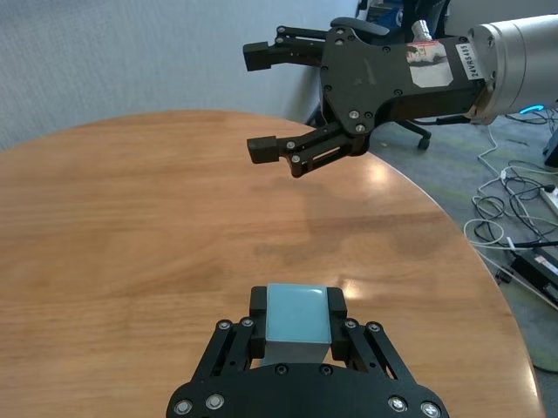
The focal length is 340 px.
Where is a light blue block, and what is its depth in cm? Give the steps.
Pixel: (297, 322)
Edge pixels: (266, 323), (329, 323)
Apparent size = 329 − 266 = 63 px
True size ≈ 2.8 cm
Depth = focal length × true size / apparent size = 340 × 2.8 / 63 = 15.1 cm
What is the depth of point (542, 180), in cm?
167.8
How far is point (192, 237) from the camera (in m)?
0.328
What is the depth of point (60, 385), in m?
0.231
